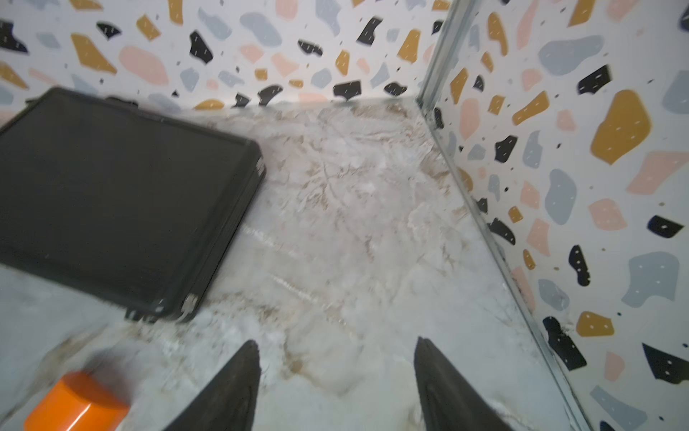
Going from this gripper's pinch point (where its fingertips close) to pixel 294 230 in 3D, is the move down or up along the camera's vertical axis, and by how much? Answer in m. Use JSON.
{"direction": "up", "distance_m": 0.030}

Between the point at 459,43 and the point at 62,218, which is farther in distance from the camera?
the point at 459,43

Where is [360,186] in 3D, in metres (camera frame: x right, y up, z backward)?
(0.032, 0.039, -0.369)

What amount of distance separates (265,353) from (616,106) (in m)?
0.432

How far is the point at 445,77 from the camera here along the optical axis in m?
0.466

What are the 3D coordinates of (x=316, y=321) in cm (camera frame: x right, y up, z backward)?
(-2.6, -11.4, -27.4)

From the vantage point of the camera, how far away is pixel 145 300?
8.38 inches

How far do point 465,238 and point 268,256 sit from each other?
27.0 cm

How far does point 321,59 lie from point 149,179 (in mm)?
322

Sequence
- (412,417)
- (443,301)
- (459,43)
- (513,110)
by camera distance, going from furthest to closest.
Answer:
(459,43) → (513,110) → (443,301) → (412,417)

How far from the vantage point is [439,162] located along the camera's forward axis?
0.404 m

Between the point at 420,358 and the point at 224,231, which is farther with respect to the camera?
the point at 224,231

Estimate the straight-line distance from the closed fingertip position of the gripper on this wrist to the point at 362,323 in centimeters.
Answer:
19.5

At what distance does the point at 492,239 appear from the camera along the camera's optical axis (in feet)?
1.288

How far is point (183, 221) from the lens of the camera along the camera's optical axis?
24.9 centimetres

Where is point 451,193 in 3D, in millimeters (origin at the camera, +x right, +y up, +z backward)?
(175, 30, -376)

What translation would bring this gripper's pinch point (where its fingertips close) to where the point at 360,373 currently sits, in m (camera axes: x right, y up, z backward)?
(0.021, -0.105, -0.158)

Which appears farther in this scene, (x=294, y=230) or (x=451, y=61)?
(x=451, y=61)

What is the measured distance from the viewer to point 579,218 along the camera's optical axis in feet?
0.931

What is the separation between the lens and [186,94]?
0.425m

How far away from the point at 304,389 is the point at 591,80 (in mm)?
430

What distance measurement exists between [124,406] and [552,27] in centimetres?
59.6

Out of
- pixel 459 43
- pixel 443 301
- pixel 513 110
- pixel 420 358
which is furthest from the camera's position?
pixel 459 43

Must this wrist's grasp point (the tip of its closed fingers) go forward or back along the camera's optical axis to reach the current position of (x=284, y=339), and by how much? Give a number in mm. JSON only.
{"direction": "forward", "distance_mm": 168}

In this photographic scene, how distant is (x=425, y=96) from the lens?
19.55 inches

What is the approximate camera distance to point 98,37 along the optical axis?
13.40 inches

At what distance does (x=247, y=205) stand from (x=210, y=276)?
0.090 meters
